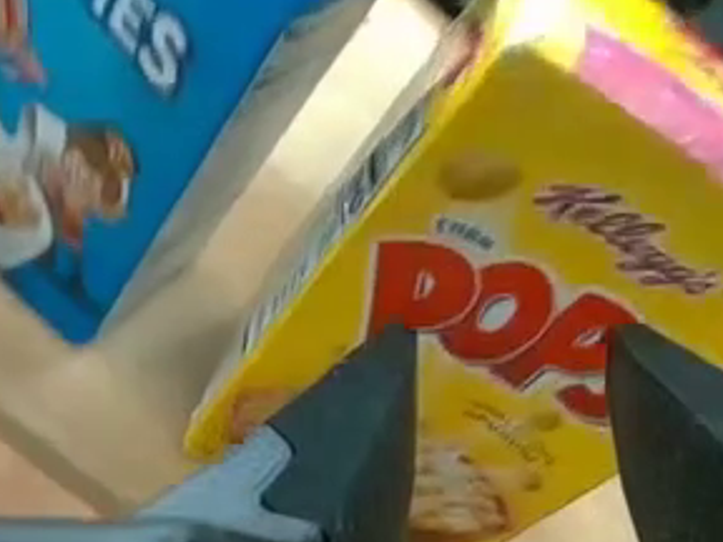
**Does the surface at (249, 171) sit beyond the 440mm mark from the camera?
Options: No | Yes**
No

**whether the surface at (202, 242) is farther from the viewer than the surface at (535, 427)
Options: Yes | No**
Yes

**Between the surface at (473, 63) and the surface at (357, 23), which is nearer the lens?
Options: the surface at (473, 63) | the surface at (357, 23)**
the surface at (473, 63)

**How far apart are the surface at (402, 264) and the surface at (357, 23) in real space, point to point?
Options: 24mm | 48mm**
48mm

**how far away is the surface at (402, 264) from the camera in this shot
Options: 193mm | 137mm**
137mm

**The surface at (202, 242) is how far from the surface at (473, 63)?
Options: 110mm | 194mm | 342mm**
110mm

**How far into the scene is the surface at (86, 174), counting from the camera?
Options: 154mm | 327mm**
154mm

